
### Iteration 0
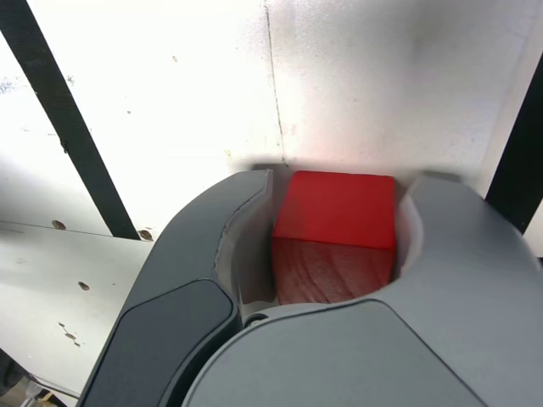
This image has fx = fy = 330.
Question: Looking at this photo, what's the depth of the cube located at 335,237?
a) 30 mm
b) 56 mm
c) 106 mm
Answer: c) 106 mm

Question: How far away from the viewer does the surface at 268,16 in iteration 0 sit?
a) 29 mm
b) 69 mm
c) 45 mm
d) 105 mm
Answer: d) 105 mm

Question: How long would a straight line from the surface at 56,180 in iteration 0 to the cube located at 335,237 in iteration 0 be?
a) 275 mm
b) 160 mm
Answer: b) 160 mm


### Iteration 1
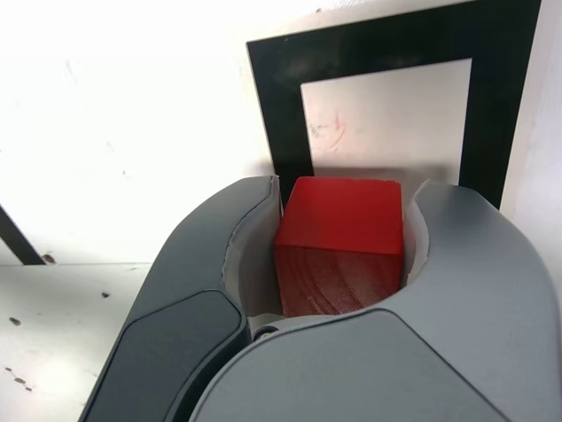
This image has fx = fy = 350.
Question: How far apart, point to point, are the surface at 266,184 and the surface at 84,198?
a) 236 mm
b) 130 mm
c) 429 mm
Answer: b) 130 mm

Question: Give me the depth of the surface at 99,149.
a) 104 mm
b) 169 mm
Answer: b) 169 mm

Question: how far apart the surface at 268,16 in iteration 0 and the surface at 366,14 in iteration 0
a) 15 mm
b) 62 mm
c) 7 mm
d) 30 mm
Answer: d) 30 mm


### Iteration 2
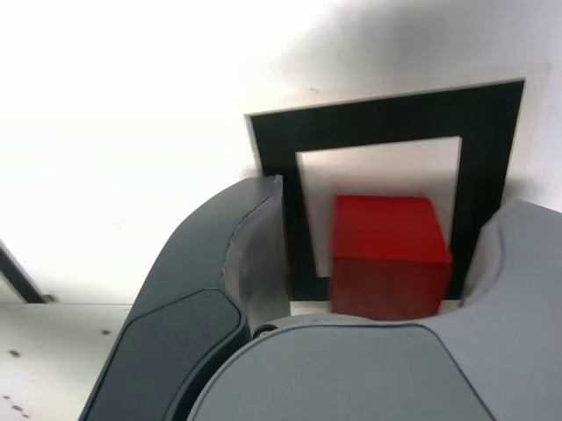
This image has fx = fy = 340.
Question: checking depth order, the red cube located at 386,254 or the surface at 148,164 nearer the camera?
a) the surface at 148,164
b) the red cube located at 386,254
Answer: b) the red cube located at 386,254

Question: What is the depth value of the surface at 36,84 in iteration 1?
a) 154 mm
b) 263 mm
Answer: a) 154 mm


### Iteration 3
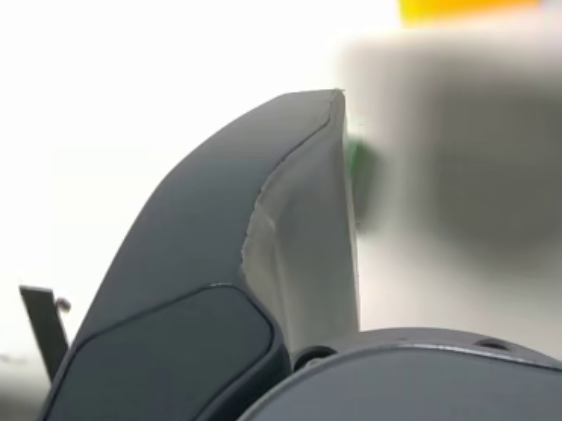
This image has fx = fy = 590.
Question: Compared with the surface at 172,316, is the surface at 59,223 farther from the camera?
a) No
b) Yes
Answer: b) Yes

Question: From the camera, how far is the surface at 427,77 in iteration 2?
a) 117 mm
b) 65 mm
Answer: a) 117 mm


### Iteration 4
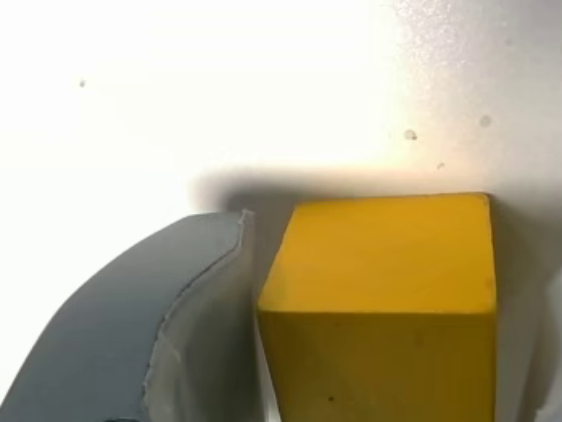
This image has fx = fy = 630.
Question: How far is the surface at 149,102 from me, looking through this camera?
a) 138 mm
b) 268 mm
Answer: a) 138 mm

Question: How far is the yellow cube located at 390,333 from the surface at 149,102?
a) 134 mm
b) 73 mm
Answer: b) 73 mm

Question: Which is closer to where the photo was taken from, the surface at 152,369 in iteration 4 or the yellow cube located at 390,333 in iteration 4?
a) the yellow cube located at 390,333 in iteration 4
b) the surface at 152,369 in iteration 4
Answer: b) the surface at 152,369 in iteration 4

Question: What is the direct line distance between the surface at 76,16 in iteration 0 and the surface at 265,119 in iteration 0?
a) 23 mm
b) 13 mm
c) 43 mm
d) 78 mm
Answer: d) 78 mm

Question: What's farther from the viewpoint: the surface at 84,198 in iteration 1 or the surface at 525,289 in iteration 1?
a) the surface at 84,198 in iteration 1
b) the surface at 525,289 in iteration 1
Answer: a) the surface at 84,198 in iteration 1

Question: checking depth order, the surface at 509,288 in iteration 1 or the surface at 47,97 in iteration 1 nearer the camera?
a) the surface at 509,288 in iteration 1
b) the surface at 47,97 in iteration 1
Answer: a) the surface at 509,288 in iteration 1

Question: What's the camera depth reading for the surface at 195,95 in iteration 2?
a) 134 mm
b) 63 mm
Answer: a) 134 mm

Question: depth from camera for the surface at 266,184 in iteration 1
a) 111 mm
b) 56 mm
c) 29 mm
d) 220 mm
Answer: a) 111 mm

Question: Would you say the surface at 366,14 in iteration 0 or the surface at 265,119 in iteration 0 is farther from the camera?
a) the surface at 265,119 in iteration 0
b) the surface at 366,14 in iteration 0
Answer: a) the surface at 265,119 in iteration 0

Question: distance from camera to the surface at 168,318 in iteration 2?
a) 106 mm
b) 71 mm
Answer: b) 71 mm

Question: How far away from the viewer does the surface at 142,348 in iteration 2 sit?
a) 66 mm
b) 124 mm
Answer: a) 66 mm

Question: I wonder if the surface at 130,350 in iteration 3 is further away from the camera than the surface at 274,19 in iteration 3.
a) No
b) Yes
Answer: a) No

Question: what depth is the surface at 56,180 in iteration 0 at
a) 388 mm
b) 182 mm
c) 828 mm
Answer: b) 182 mm

